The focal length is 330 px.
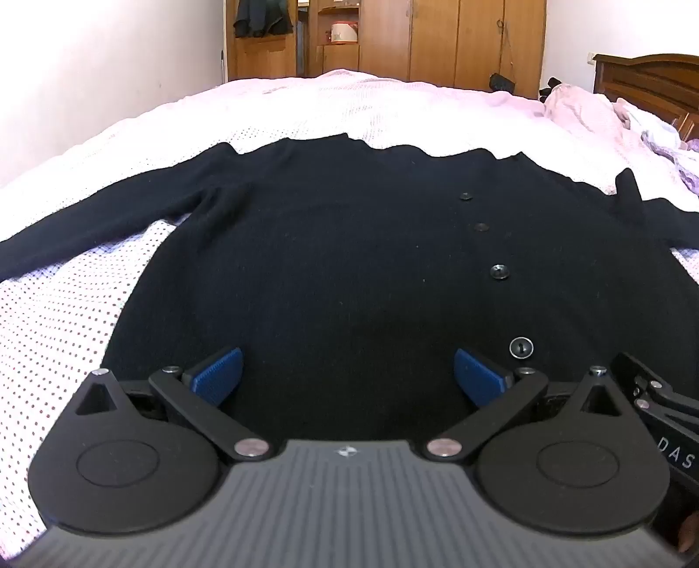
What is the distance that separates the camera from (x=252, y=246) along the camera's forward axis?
20.8cm

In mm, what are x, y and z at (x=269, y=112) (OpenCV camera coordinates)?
(-160, -320, 581)

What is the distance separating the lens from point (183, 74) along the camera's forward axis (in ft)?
7.696

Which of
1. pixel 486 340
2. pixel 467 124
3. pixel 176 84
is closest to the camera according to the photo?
pixel 486 340

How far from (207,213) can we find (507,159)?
376 mm

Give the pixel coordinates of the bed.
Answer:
[57, 315]

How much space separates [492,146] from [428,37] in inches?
101.92

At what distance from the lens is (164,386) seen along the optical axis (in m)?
0.080

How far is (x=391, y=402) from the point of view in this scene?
0.127 m

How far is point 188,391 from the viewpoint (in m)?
0.082

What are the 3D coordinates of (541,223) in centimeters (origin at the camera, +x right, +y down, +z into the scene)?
(16.6, -4.4, 24.7)

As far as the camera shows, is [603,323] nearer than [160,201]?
Yes

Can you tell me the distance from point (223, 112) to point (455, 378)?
700 mm

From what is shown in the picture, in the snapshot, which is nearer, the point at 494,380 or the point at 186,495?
the point at 186,495

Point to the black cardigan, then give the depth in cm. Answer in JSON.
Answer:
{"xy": [341, 244], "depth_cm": 21.3}

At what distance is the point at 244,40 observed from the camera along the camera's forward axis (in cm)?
278.4

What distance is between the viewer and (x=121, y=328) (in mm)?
141

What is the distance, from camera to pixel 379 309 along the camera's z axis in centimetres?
16.8

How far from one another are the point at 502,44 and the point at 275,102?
2.671m
